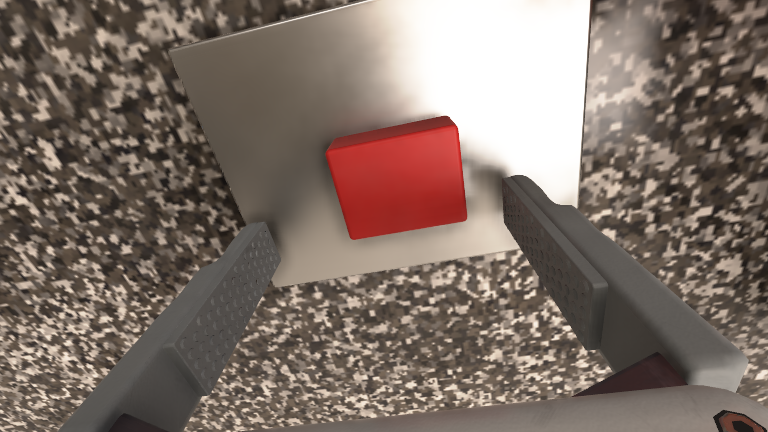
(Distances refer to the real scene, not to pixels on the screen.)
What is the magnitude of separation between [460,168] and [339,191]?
47 mm

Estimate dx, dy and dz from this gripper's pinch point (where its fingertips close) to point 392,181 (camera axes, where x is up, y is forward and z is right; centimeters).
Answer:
(1.6, -2.2, 0.4)

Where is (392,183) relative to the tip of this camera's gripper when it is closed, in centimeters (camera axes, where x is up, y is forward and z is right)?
(1.5, -2.1, 0.4)

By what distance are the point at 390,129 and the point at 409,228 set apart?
4.1 cm

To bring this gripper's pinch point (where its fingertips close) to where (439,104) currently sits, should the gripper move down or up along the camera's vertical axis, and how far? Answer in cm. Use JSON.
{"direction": "up", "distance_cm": 4.8}

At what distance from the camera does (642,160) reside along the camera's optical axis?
15.9 cm

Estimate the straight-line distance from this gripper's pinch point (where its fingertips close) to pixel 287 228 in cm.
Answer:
5.0

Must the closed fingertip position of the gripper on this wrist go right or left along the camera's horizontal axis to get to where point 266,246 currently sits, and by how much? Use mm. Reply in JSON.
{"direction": "left", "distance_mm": 52}

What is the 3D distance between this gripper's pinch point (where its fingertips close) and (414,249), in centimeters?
2.8

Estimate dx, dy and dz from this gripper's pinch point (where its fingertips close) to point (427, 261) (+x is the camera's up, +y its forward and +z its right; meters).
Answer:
(-0.021, 0.021, 0.023)

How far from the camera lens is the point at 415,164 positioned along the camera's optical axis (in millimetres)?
121

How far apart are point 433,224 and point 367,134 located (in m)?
0.045

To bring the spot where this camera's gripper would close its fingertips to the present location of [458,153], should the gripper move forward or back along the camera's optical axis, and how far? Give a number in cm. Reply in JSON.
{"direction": "back", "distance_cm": 2.7}

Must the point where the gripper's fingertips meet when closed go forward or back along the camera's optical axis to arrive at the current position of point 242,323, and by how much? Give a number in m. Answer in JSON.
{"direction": "back", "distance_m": 0.029}

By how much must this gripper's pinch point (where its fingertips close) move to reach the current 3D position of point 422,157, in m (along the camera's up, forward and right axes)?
(0.024, -0.026, 0.015)

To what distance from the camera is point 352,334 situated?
217mm

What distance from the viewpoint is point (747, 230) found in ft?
0.574

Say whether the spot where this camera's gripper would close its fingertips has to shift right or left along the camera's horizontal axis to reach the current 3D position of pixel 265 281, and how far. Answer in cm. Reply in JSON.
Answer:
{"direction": "left", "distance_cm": 5.0}

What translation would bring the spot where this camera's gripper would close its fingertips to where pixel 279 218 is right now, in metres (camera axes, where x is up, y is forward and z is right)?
(0.002, 0.012, -0.051)

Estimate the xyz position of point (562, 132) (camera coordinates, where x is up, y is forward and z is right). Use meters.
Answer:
(0.035, 0.136, 0.075)
